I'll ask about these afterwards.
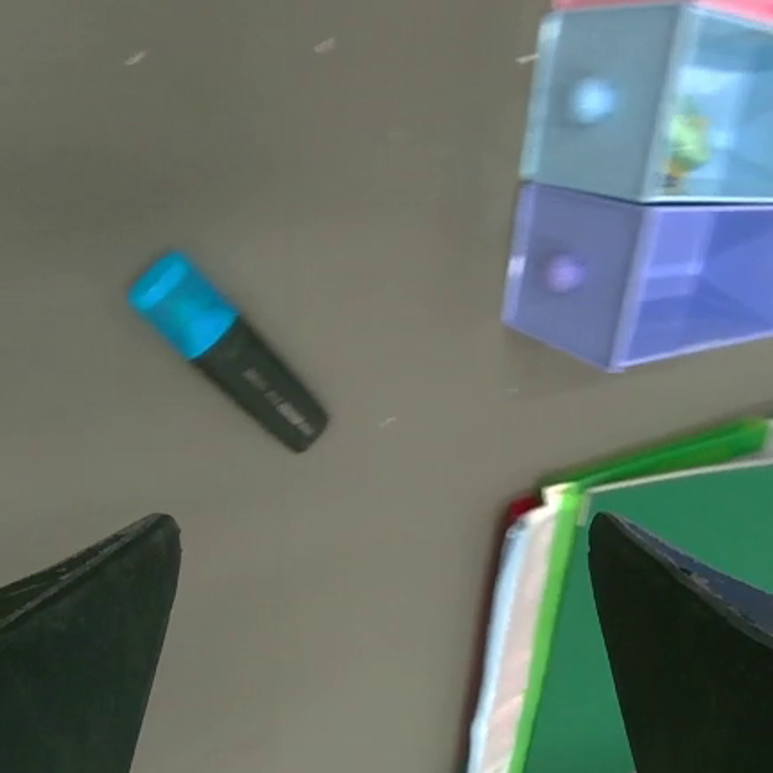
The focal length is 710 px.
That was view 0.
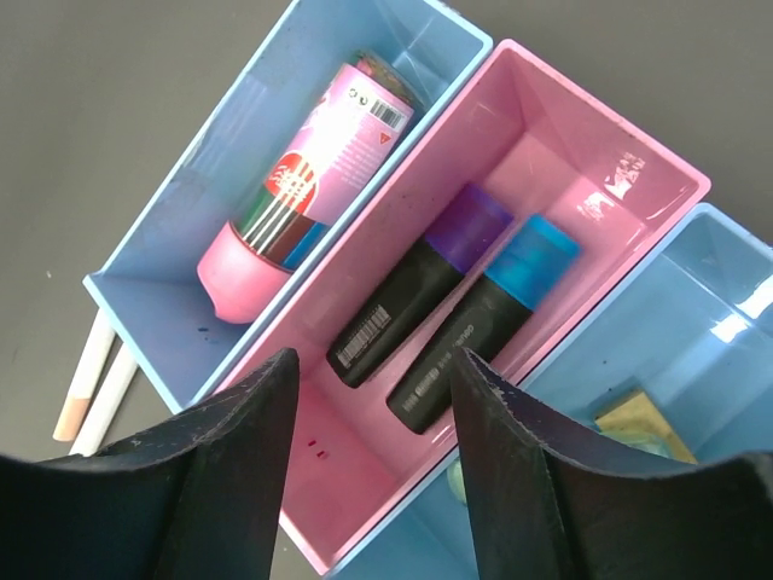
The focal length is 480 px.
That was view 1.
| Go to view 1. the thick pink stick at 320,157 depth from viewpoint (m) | 0.191 |
